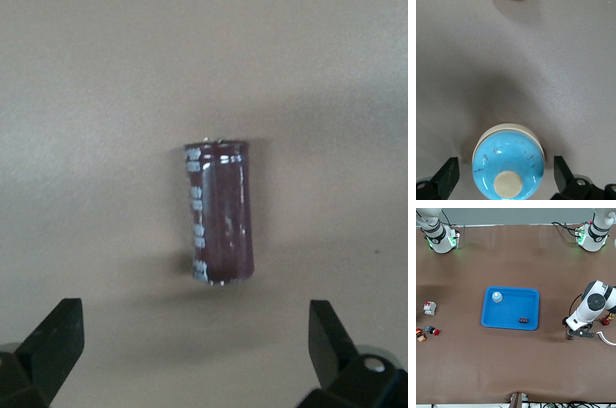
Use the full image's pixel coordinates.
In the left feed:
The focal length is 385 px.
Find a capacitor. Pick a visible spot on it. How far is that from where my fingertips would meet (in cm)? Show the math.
Where the fingertips would meet: pixel (196, 320), depth: about 16.4 cm
Capacitor: pixel (219, 213), depth: about 16.2 cm
Ahead = object depth - fingertip depth = 16.2 - 16.4 = -0.2 cm
Right of the fingertips: about 1.0 cm
Down from the fingertips: about -4.6 cm
Distance = sqrt(ahead^2 + right^2 + down^2) = sqrt((-0.2)^2 + 1.0^2 + (-4.6)^2) = 4.7 cm
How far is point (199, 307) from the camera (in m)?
0.196
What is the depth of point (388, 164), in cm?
18.4
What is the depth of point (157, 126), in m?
0.187
